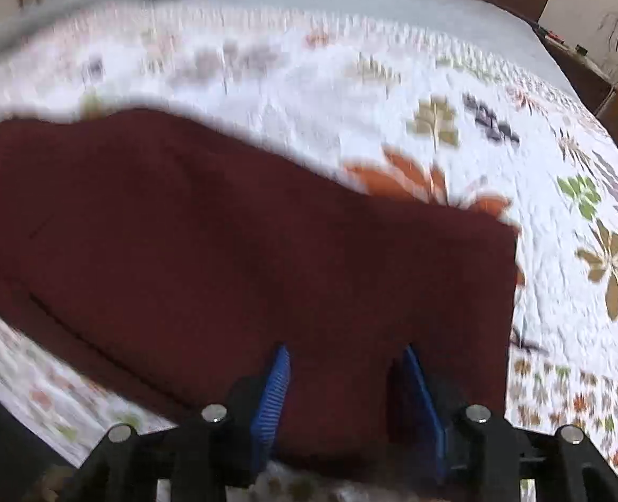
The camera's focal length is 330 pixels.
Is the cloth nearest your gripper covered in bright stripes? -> No, it's plain, without stripes.
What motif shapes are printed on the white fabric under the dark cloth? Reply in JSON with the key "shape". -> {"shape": "leaves"}
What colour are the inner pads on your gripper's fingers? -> The inner pads on my gripper's fingers are blue.
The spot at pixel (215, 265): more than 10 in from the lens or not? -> No.
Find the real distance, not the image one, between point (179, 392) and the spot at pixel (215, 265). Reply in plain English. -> Taking depth into account, point (179, 392) and the spot at pixel (215, 265) are 2.6 in apart.
